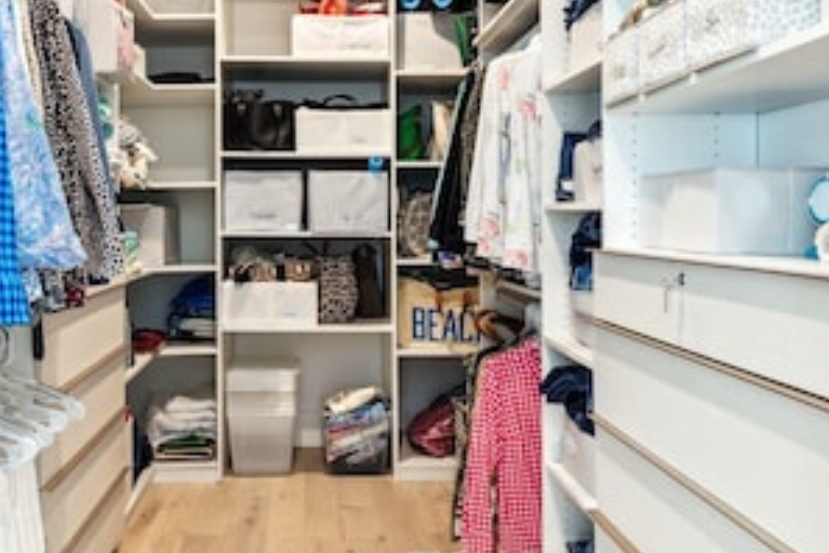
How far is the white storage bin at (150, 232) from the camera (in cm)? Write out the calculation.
Endpoints: (147, 202), (147, 270)
Physical size: about 26.4 cm
Size in the image = 270 - 202 = 68 px
Focal length: about 850 px
Depth = focal length * physical size / size in the image = 850 * 26.4 / 68 = 330.0 cm
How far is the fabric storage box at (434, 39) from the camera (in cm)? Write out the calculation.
Endpoints: (396, 51), (461, 51)
Physical size: about 26.4 cm
Size in the image = 461 - 396 = 65 px
Depth = focal length * physical size / size in the image = 850 * 26.4 / 65 = 345.2 cm
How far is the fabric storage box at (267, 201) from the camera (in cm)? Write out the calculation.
Endpoints: (221, 198), (304, 198)
Physical size: about 33.1 cm
Size in the image = 304 - 221 = 83 px
Depth = focal length * physical size / size in the image = 850 * 33.1 / 83 = 339.0 cm
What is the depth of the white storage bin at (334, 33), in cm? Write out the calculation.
Endpoints: (290, 36), (389, 36)
Physical size: about 38.9 cm
Size in the image = 389 - 290 = 99 px
Depth = focal length * physical size / size in the image = 850 * 38.9 / 99 = 334.0 cm
